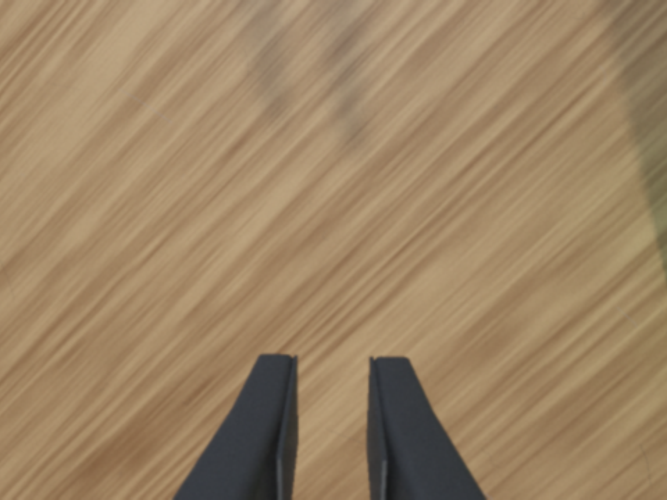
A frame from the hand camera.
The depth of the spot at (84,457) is 19.8 cm.
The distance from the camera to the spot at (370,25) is 18.7 cm.
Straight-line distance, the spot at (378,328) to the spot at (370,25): 10.6 cm.
